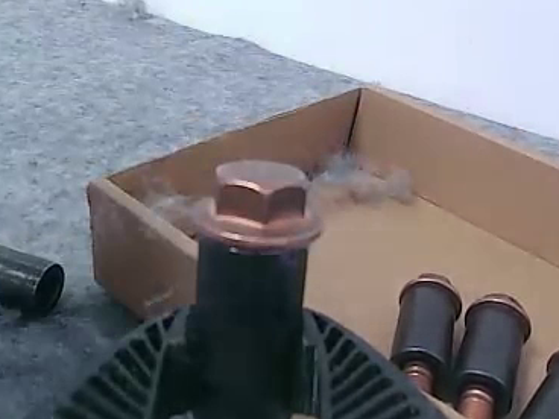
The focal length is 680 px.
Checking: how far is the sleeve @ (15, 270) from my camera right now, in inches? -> Roughly 9.5 in.
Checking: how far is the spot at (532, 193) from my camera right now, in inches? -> Roughly 12.1 in.
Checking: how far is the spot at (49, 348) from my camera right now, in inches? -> Roughly 9.1 in.
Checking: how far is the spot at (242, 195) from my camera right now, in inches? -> Roughly 4.3 in.
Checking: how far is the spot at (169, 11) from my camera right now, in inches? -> Roughly 22.3 in.
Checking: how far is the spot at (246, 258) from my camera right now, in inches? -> Roughly 4.2 in.
